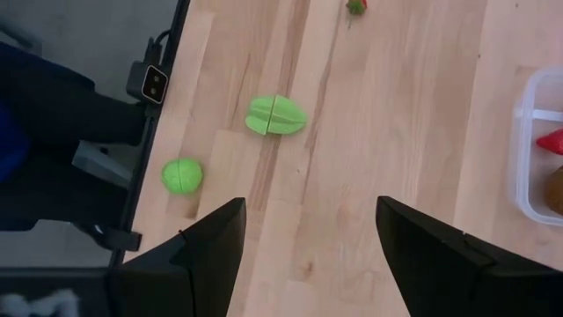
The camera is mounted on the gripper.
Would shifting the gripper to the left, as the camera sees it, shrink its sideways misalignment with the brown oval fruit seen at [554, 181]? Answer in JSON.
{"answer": "no"}
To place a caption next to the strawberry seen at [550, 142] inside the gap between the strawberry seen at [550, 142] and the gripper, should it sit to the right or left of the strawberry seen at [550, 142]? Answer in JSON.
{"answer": "left"}
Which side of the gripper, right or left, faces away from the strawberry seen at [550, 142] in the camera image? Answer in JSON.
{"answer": "left"}
